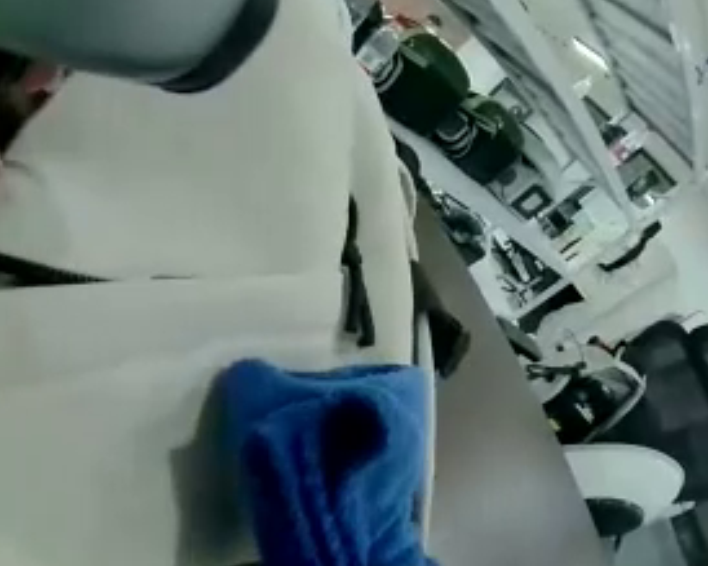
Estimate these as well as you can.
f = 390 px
**Question:** What distance separates pixel column 546, row 391 from the camera?
Options: 1326 mm | 848 mm
**Answer:** 848 mm

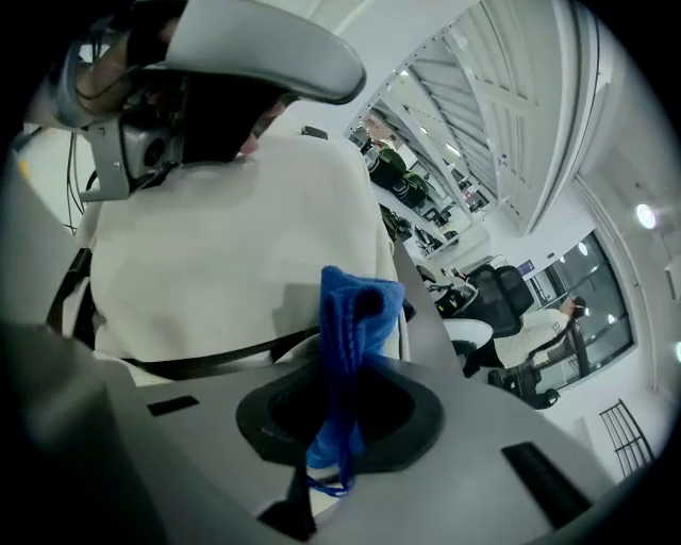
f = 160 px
**Question:** What distance separates the blue cloth at column 356, row 320 from the camera?
Options: 42 mm | 83 mm
**Answer:** 83 mm

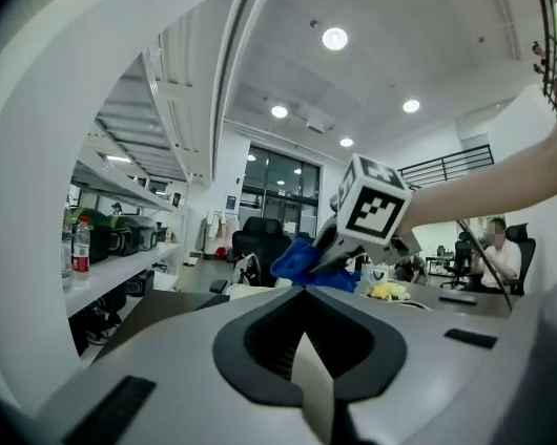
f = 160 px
**Question:** What distance separates the cloth at column 306, row 261 from the camera?
Options: 246 mm | 164 mm
**Answer:** 246 mm

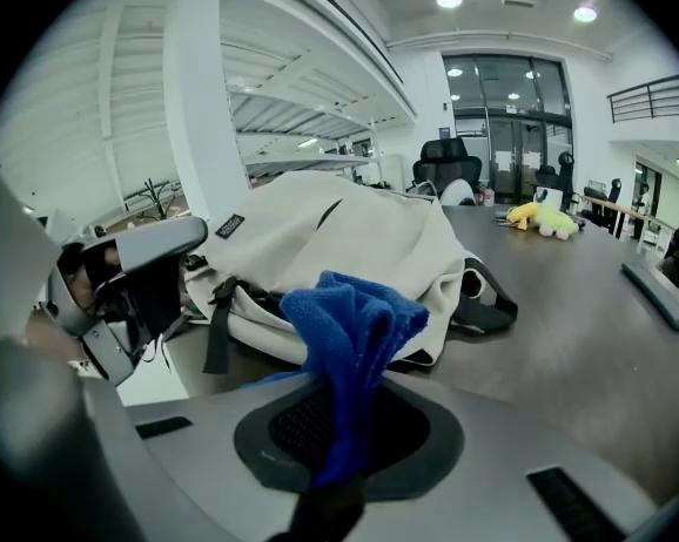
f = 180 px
**Question:** What distance separates pixel column 492, row 235 from the camera?
Options: 532 mm | 293 mm
**Answer:** 293 mm

